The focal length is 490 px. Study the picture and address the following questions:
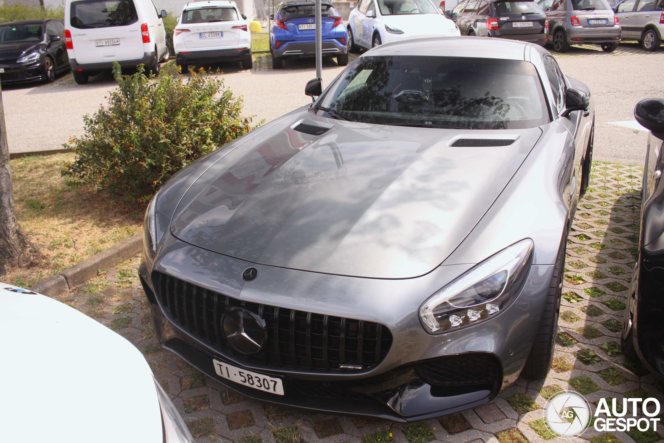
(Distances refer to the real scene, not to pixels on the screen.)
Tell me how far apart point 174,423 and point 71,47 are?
11.9 metres

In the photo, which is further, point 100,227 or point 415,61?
point 100,227

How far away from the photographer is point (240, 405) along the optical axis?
8.27ft

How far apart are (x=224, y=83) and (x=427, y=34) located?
4797 millimetres

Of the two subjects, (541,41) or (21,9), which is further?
(21,9)

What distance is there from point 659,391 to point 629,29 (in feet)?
52.8

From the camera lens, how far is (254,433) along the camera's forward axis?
91.7 inches

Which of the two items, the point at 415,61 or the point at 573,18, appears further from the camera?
the point at 573,18

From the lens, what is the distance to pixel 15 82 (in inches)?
483

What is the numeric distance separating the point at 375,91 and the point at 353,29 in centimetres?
1231

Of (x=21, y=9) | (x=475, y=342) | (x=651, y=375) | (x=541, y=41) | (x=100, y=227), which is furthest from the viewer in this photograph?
(x=21, y=9)

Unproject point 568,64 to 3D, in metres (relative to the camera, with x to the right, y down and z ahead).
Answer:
(5.93, -3.93, 12.38)

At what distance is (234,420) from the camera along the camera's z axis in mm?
2422

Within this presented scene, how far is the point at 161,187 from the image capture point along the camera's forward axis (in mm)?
3125

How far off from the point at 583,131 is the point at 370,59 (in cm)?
177

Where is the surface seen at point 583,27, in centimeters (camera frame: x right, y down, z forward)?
(706, -542, 1384)

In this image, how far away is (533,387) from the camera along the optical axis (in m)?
2.51

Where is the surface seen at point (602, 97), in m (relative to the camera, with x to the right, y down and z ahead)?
(4.81, -2.21, 8.80)

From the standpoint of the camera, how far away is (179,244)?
8.02 ft

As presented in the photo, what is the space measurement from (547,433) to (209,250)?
69.4 inches

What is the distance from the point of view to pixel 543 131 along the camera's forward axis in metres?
3.08

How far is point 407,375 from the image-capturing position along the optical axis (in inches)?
79.7

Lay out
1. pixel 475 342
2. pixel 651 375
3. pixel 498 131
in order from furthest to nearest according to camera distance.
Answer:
pixel 498 131 → pixel 651 375 → pixel 475 342
